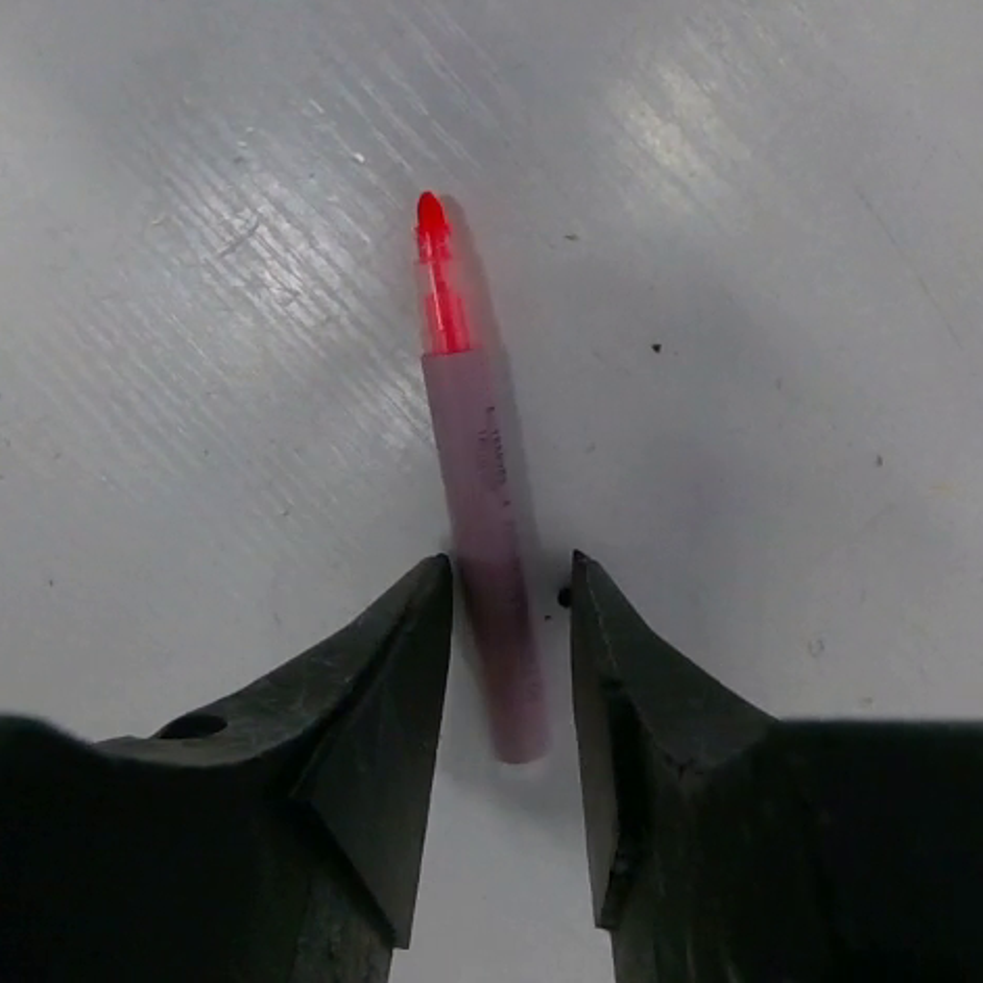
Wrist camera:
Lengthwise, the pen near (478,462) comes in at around 4 inches.
